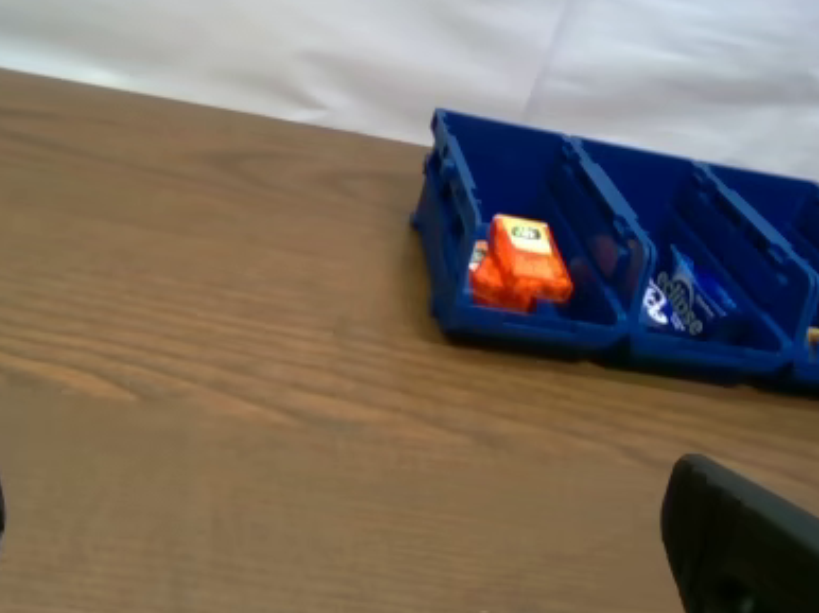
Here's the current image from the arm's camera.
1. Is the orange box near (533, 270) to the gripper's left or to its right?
That's right.
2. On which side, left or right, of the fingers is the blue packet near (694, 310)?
From what I can see, right.
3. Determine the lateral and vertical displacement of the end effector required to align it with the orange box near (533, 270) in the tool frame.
The alignment correction needed for the orange box near (533, 270) in the end effector's frame is 107 mm right and 120 mm down.
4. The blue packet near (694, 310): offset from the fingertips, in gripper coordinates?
Go 219 mm right, 159 mm down and 313 mm forward.
